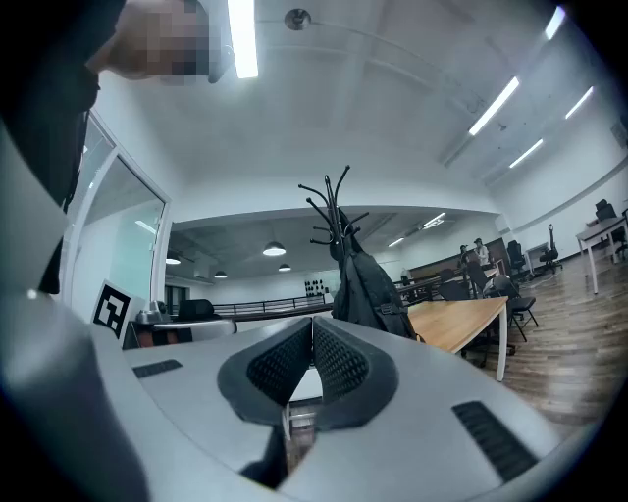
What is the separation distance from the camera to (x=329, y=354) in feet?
0.265

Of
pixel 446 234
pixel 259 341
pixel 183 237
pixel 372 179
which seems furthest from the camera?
pixel 446 234

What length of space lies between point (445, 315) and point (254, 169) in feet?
8.794

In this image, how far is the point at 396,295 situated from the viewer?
18.75 inches

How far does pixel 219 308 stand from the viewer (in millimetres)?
5208

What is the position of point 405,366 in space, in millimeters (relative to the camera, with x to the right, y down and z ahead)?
(38, 50, 46)

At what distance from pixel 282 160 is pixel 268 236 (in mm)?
2707

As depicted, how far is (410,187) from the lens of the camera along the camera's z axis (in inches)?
85.52

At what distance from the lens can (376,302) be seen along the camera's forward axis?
0.436 metres

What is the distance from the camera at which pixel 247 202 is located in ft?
5.541

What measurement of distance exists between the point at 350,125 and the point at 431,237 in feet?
16.820

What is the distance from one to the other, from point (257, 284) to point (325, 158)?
550.4cm

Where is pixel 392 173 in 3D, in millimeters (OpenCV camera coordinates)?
(1294, -1241, 2205)

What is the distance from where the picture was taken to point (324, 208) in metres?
1.810

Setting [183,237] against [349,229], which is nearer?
[349,229]

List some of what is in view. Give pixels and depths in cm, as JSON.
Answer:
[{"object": "backpack", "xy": [372, 289], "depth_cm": 45.1}]

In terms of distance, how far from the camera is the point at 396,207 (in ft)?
6.537
